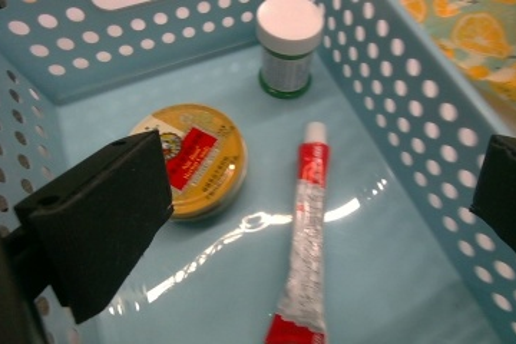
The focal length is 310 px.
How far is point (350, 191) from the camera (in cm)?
20.0
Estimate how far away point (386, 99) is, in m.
0.187
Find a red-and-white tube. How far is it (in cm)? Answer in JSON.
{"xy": [297, 327], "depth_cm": 14.8}
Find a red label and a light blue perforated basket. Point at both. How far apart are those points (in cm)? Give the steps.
Red label: pixel (184, 164), depth ≈ 17.5 cm
Light blue perforated basket: pixel (429, 283), depth ≈ 17.8 cm
Gap across the image ≈ 15.5 cm
Depth gap = 17.8 - 17.5 = 0.3 cm
Distance = sqrt(gap across the image^2 + depth gap^2) = sqrt(15.5^2 + 0.3^2) = 15.5 cm
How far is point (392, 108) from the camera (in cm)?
18.5
